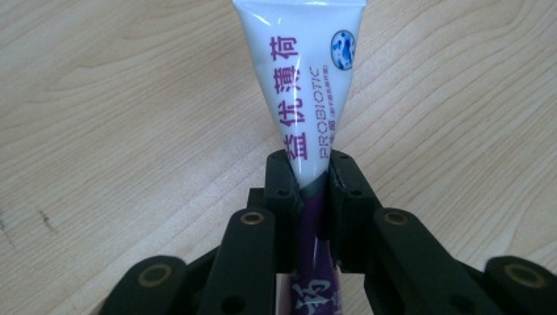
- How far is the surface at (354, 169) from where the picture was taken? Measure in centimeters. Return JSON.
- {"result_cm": 9.1}
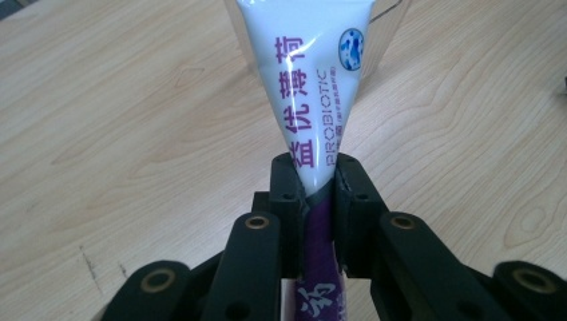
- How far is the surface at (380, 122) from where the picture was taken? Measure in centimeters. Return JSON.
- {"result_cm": 25.2}
